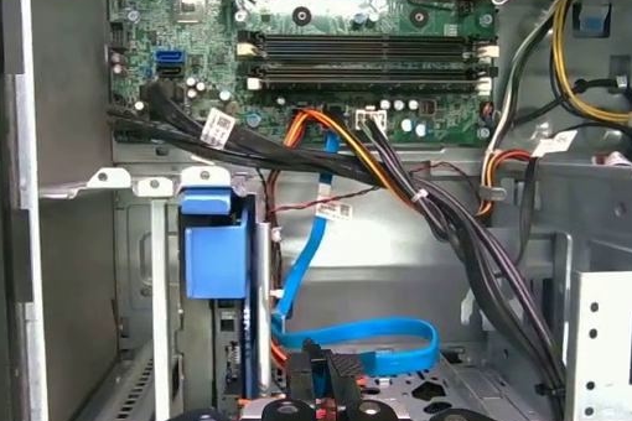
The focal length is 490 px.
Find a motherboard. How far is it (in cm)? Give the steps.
Pixel: (262, 0)
Edge pixels: (109, 14), (495, 14)
Span in the image = 495 - 109 = 386 px
True span ≈ 24.5 cm
Depth = focal length * true span / span in the image = 490 * 24.5 / 386 = 31.1 cm
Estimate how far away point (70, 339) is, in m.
0.236
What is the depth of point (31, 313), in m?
0.166
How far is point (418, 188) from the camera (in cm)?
26.4
